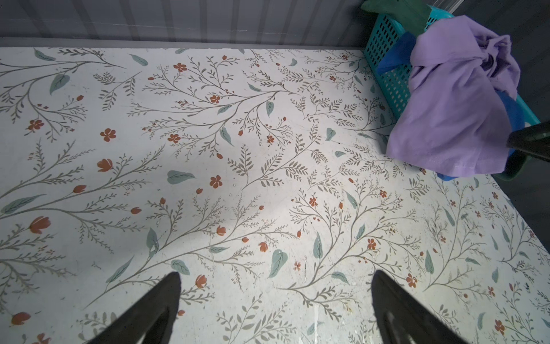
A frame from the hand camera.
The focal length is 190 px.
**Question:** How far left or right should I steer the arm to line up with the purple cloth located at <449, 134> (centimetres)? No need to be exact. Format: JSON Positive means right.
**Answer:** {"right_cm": 27}

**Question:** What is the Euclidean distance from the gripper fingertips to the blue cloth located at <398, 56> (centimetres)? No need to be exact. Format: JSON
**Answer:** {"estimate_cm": 43}

